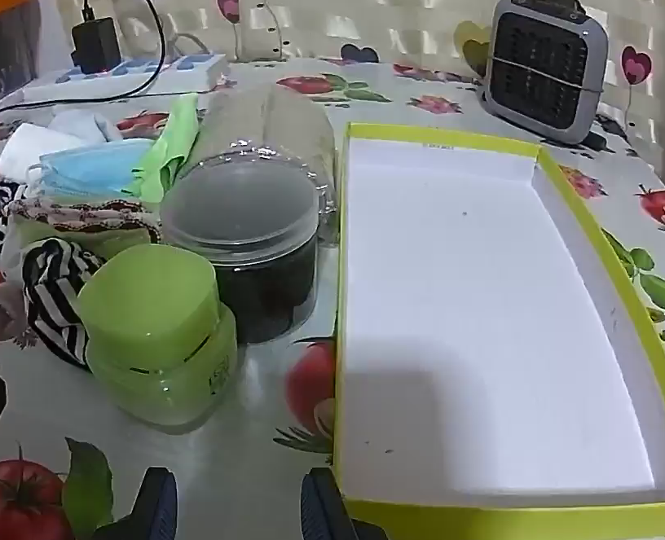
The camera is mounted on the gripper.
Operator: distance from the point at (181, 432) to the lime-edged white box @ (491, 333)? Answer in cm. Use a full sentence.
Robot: A straight line from the point at (181, 432) to the lime-edged white box @ (491, 333) would be 15 centimeters long.
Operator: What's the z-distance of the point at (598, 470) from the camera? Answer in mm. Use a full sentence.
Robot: From the lens, the point at (598, 470) is about 182 millimeters away.
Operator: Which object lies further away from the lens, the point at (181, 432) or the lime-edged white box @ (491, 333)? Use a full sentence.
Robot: Ranking the point at (181, 432) and the lime-edged white box @ (491, 333) by depth, the farther comes out as the lime-edged white box @ (491, 333).
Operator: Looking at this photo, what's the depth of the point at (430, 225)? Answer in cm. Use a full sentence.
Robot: The distance from the camera to the point at (430, 225) is 31 centimeters.
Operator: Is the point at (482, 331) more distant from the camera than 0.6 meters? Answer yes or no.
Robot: no
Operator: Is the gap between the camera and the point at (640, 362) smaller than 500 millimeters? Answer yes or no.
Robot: yes
